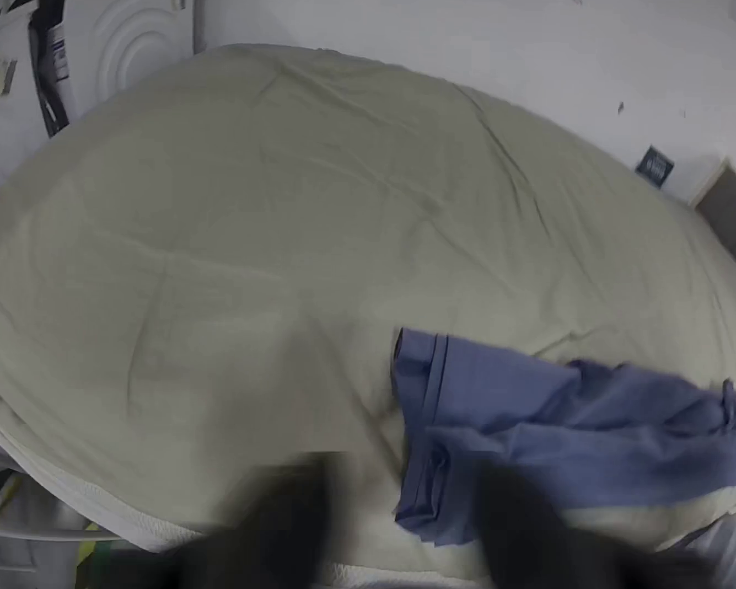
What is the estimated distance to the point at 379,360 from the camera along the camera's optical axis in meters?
0.233

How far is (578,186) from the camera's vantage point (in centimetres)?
58.0

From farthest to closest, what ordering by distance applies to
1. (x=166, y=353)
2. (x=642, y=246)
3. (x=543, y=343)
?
(x=642, y=246) → (x=543, y=343) → (x=166, y=353)

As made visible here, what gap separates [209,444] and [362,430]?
0.341ft

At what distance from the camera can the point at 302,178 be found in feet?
1.163

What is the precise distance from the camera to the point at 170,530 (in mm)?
136

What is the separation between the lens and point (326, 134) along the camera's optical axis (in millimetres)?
437

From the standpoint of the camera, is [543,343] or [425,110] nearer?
[543,343]

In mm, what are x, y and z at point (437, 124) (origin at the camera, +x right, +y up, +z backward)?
(132, 348, -568)

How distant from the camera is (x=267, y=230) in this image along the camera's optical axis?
0.295 m

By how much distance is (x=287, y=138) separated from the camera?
1.348 feet

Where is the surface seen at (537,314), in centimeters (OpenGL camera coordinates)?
(17.7, -1.8, -29.5)

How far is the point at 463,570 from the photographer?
15.4 centimetres

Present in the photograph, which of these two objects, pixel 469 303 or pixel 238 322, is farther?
pixel 469 303

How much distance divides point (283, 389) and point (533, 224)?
1.297 feet

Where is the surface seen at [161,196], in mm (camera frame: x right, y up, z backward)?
(-238, 115, -303)

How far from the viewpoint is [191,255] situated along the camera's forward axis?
0.857 ft

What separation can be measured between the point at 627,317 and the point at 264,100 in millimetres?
690

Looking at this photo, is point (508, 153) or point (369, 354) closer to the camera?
point (369, 354)

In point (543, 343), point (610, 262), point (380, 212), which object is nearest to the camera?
point (543, 343)

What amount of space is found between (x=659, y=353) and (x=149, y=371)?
582mm

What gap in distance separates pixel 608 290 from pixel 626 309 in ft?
0.131

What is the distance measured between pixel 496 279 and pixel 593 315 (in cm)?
14.5
